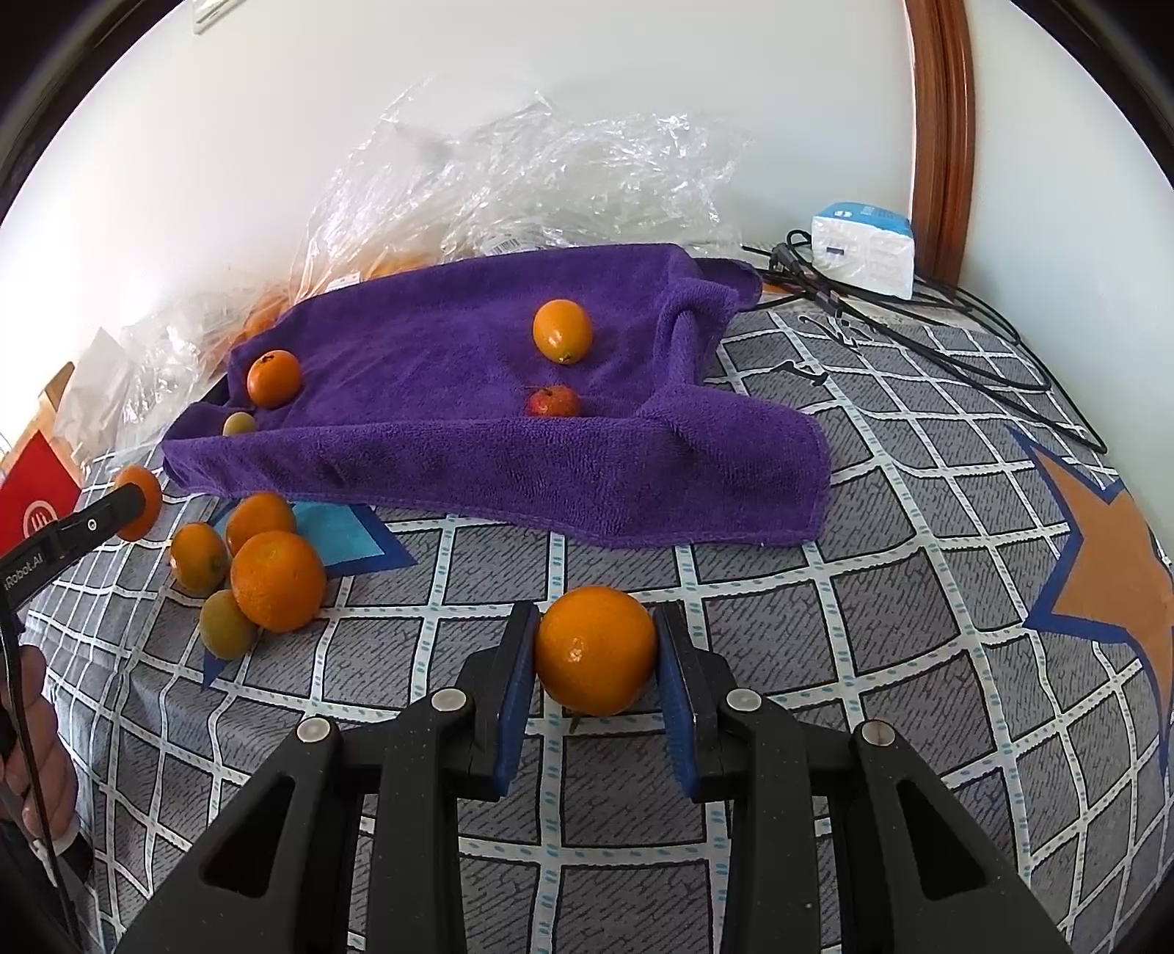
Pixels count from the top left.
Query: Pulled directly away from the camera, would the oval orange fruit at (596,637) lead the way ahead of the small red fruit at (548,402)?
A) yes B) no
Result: B
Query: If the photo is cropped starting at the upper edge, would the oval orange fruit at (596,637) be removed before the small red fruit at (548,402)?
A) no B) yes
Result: A
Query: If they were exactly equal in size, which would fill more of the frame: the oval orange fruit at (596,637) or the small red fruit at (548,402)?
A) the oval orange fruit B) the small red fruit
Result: A
